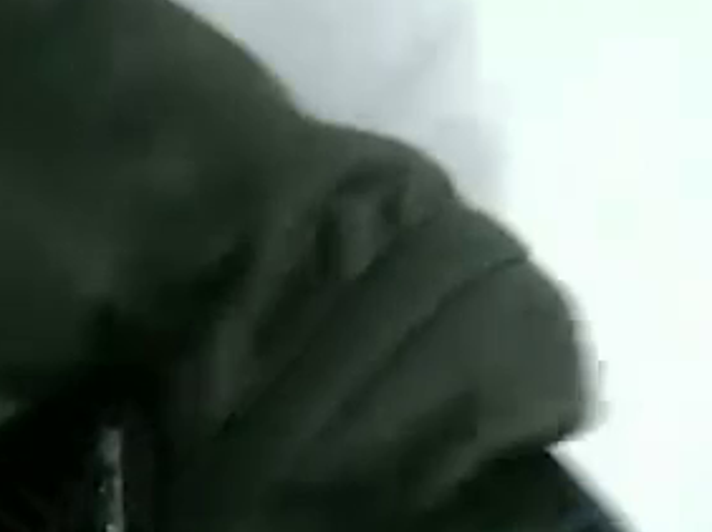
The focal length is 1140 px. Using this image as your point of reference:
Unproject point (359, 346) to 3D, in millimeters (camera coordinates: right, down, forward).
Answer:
(0, 8, 111)

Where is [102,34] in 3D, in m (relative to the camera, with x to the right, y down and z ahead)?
(-0.025, -0.023, 0.113)

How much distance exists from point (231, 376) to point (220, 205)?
18 mm

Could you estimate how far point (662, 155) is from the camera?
13.3 centimetres

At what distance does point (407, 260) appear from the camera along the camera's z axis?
0.374 ft

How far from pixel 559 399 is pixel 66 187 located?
54 millimetres

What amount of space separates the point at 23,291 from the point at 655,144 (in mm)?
71

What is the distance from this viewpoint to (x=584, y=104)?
13.0 cm

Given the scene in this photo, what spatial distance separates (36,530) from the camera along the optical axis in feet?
0.34

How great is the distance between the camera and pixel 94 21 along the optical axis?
0.368 ft

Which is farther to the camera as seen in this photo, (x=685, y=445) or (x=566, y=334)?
(x=685, y=445)

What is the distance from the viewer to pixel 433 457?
11.1 cm

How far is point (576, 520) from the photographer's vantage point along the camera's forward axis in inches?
4.24

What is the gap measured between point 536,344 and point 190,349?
1.39 inches

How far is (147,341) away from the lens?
124mm

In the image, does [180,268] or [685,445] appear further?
[685,445]

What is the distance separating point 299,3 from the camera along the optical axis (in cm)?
12.0

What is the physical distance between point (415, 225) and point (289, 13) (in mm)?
26

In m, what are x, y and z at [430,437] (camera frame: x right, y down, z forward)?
(0.007, 0.016, 0.111)

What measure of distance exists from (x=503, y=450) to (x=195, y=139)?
4.3 cm
